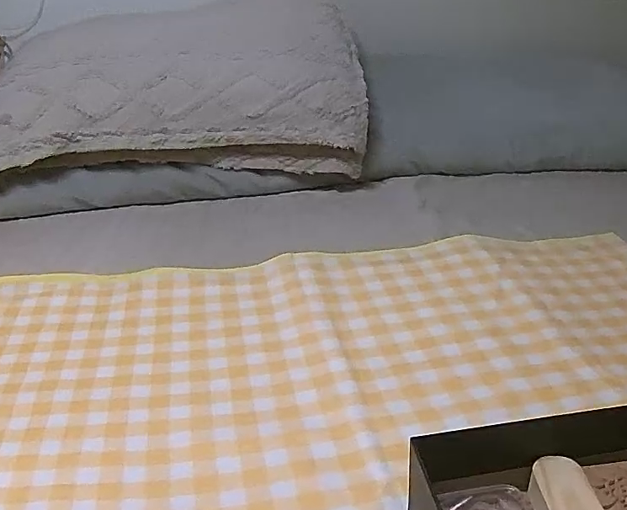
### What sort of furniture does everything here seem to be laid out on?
It looks like a bed.

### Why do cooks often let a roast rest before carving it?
Resting lets the juices settle through the meat so less runs out when it is cut.

### What's farther from the viewpoint: the spot at (x=234, y=503) or the yellow checked cloth @ (x=167, y=376)?
the yellow checked cloth @ (x=167, y=376)

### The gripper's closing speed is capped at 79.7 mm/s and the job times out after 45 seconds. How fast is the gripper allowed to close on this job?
The gripper may close at up to 79.7 mm/s.

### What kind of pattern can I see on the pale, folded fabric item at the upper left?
It has a raised pattern of diamond shapes.

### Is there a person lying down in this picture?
No, nobody is visible.

